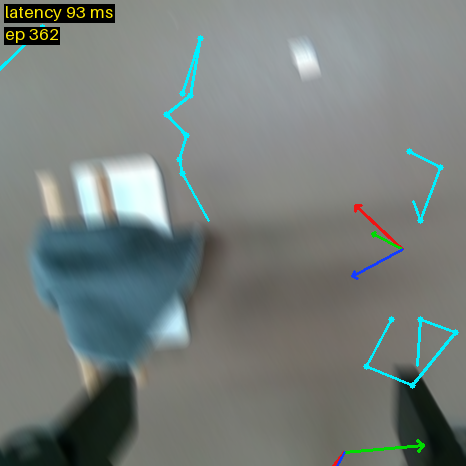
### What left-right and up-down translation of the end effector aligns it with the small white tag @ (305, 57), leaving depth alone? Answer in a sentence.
Before approaching the small white tag @ (305, 57), the arm must first move 2.1 centimetres to the right and 21.1 centimetres up.

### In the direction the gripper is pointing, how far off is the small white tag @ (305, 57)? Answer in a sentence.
In the gripper's forward direction, the gap from the tips to the small white tag @ (305, 57) measures 38.1 centimetres.

